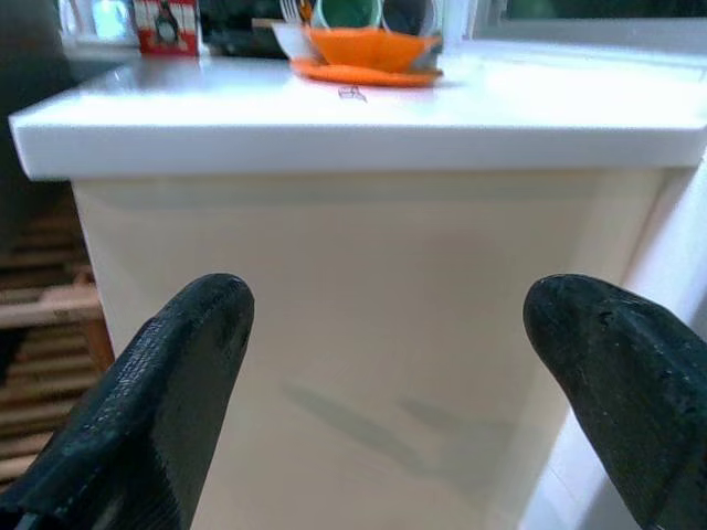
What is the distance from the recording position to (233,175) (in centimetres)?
30.5

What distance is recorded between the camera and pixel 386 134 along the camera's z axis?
31.4 cm

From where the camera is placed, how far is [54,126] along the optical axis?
0.265 metres

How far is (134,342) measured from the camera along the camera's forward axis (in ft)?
0.225

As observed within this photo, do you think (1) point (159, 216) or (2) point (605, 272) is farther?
(2) point (605, 272)

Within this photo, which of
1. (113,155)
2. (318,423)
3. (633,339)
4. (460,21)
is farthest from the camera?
(460,21)

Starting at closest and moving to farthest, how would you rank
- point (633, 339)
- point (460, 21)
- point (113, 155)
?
point (633, 339)
point (113, 155)
point (460, 21)

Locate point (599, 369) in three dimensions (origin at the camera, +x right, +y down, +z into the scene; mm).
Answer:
(43, 19, 78)

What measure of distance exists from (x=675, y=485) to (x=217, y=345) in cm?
7.6

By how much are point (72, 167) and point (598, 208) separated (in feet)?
1.382

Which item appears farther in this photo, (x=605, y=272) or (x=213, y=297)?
(x=605, y=272)

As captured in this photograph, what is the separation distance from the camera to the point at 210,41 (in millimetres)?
862

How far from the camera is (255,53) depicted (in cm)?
84.7

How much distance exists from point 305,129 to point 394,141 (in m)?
0.065

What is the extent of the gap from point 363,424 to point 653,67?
502mm

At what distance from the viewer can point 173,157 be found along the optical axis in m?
0.289

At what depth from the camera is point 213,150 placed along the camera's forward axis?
11.50 inches

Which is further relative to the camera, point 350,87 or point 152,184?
point 350,87

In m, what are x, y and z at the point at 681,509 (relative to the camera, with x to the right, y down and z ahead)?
(0.046, 0.036, 0.064)

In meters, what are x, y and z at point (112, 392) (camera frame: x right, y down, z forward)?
(-0.033, 0.018, 0.060)

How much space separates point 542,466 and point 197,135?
23.56 inches

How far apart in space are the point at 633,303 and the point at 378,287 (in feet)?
1.009

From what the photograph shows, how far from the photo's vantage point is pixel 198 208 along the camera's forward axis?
31.0 centimetres
